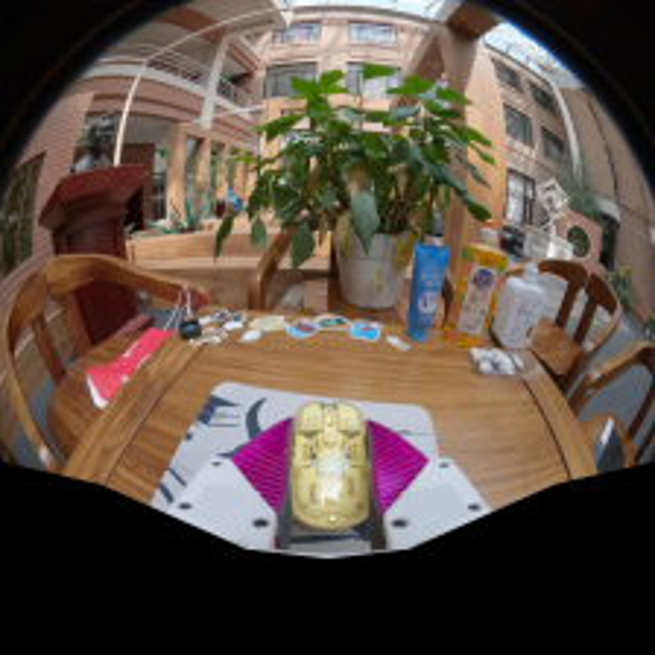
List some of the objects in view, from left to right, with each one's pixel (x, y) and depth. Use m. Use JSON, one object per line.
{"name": "small black case", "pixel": [188, 328], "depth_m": 0.386}
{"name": "sticker", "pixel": [264, 323], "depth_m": 0.448}
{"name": "sticker", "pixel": [302, 328], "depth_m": 0.434}
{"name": "wooden chair", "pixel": [323, 293], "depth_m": 1.013}
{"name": "sticker", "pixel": [331, 320], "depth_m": 0.469}
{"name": "sticker", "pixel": [361, 328], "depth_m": 0.442}
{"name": "potted green plant", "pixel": [393, 171], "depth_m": 0.690}
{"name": "blue tube", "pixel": [431, 261], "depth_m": 0.356}
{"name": "orange liquid bottle", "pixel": [483, 264], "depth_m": 0.332}
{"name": "white pump bottle", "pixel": [519, 311], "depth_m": 0.360}

